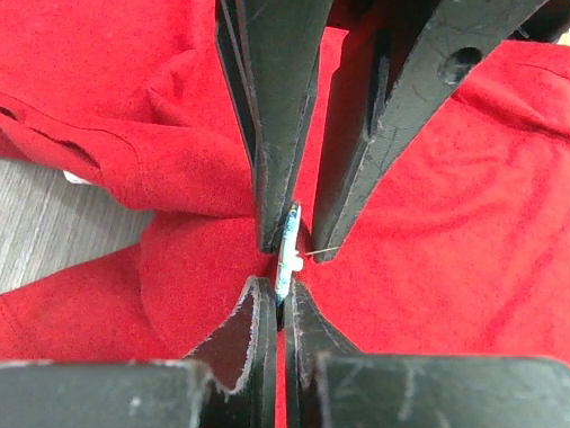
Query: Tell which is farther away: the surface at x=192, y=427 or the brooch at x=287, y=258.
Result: brooch at x=287, y=258
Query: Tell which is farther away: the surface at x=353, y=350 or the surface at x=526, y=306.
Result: surface at x=526, y=306
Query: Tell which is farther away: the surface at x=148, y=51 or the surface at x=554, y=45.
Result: surface at x=554, y=45
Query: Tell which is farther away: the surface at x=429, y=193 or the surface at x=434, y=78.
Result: surface at x=429, y=193
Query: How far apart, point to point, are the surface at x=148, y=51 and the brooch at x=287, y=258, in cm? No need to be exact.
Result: 26
